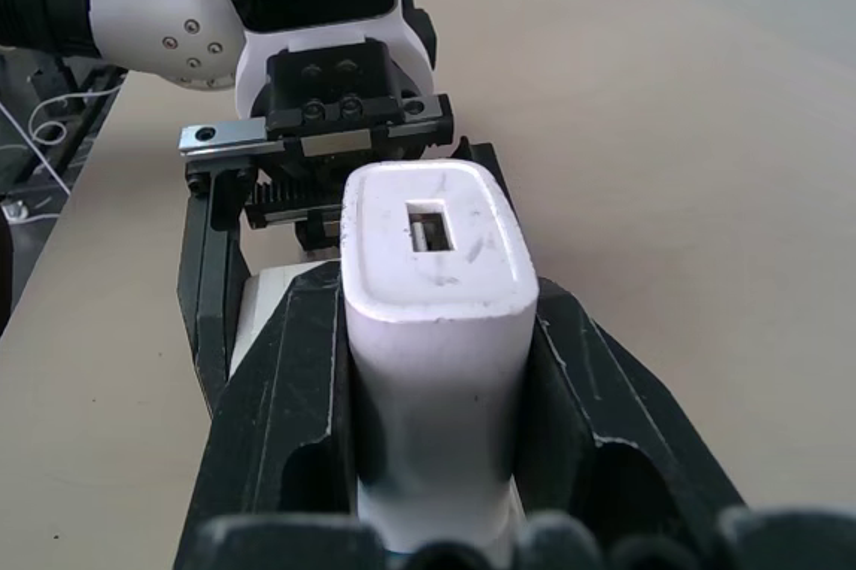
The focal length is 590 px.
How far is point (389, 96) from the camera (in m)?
0.147
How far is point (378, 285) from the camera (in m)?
0.069
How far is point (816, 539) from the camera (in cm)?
4.7
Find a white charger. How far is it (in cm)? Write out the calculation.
Position in the image: (436, 303)
Edge pixels: (354, 361), (527, 361)
Size in the image = 527 - 354 = 173 px
Real size: about 2.0 cm
Distance from the camera = focal length * real size / size in the image = 590 * 2.0 / 173 = 6.8 cm
